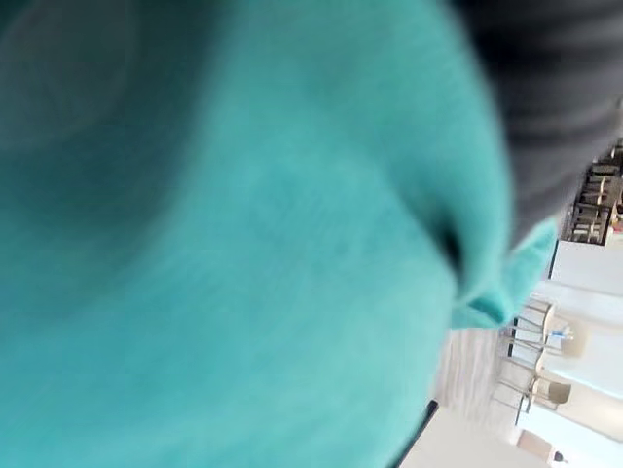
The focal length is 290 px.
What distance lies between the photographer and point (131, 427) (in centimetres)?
4.8

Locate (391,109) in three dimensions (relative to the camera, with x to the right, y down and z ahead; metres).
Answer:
(0.013, -0.023, 0.051)

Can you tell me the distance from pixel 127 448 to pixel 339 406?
0.127 ft

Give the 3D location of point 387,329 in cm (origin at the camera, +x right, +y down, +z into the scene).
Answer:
(1.5, 1.9, 6.3)

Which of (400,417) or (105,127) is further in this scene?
(400,417)

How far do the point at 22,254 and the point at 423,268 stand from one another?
70 mm

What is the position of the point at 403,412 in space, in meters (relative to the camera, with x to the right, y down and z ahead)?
(0.020, 0.041, 0.072)

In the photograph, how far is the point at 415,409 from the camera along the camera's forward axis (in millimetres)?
74

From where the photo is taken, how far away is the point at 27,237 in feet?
0.15

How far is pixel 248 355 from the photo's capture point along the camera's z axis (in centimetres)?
5.2

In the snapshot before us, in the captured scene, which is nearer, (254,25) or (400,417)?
(254,25)

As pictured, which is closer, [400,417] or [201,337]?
[201,337]

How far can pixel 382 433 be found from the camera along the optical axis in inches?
2.75

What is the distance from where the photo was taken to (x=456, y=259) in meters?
0.07

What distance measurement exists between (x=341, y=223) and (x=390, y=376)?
3.8 centimetres

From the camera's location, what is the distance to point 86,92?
0.05 metres

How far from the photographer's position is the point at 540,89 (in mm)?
52

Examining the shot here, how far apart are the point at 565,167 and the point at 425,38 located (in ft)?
0.14

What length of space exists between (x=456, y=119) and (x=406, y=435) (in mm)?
75

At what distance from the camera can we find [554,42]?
0.05 m
